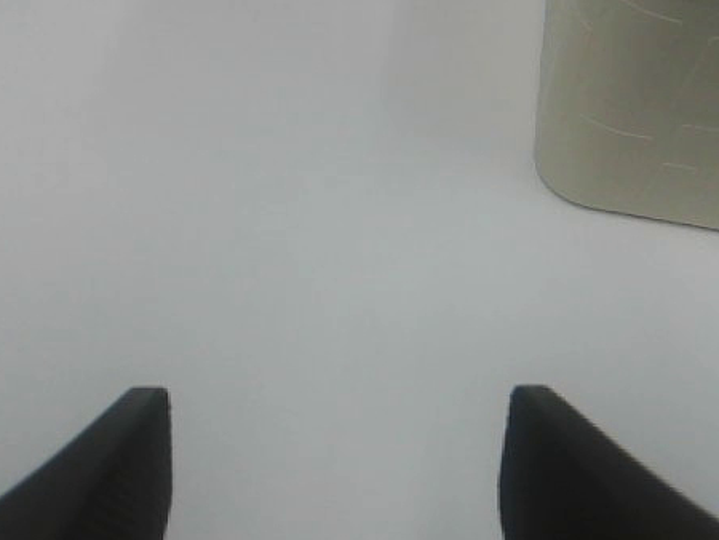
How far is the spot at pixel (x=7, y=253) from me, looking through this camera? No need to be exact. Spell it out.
fifteen inches
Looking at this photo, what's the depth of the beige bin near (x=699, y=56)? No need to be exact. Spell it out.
twelve inches
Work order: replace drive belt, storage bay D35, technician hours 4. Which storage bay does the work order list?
The work order lists storage bay D35.
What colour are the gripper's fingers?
Black or very dark grey
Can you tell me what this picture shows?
It shows a mostly bare, pale grey surface with part of a beige, bin-like object at the top right and two dark gripper fingers at the bottom corners.
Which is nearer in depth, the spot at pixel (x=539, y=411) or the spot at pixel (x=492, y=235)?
the spot at pixel (x=539, y=411)
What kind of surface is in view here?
It is a smooth, plain, light grey surface.
